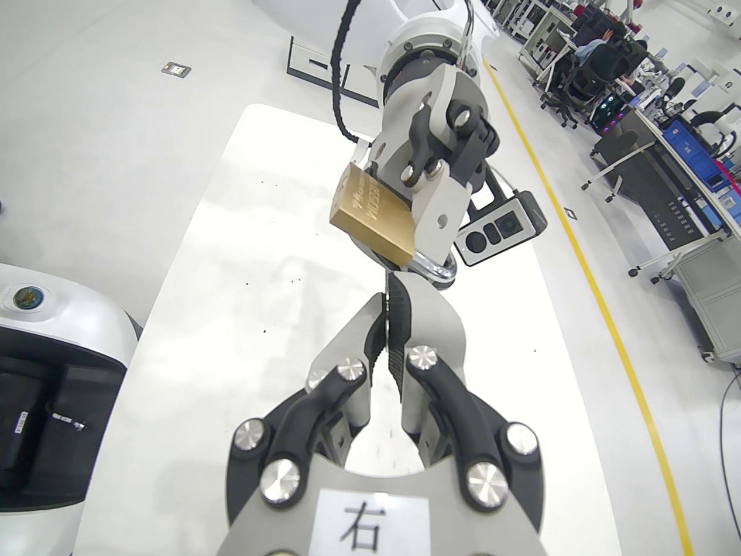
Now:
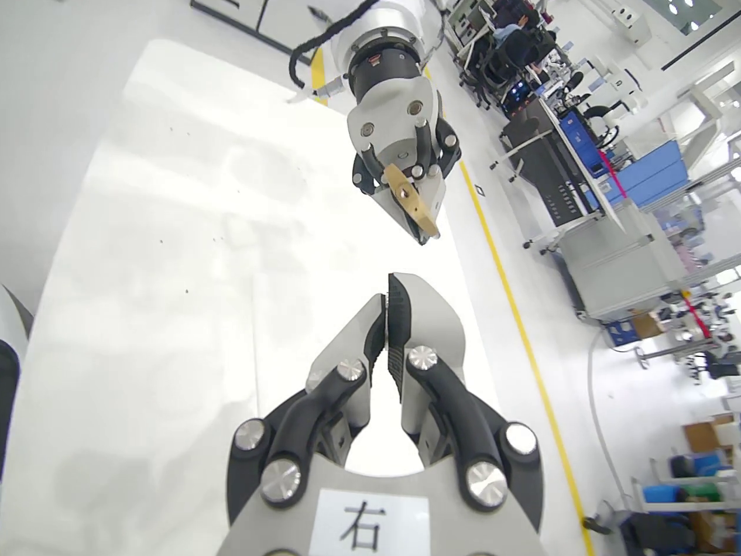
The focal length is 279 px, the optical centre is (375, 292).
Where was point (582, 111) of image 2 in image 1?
[688, 119]
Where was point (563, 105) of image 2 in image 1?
[665, 114]
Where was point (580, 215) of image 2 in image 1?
[700, 236]
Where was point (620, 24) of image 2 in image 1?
[719, 23]
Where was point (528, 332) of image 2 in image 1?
[639, 377]
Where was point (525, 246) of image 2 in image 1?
[632, 273]
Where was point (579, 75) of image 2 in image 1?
[680, 81]
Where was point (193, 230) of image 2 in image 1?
[274, 273]
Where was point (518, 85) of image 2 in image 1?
[609, 99]
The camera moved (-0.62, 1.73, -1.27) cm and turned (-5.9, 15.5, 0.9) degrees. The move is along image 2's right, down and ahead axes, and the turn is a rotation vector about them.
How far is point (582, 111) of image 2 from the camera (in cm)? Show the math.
Match in image 1: (688, 119)
Lens distortion: too large to triangulate
Depth ≈ 312.3 cm
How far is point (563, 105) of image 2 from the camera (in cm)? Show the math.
Match in image 1: (665, 114)
Lens distortion: too large to triangulate
Depth ≈ 332.4 cm
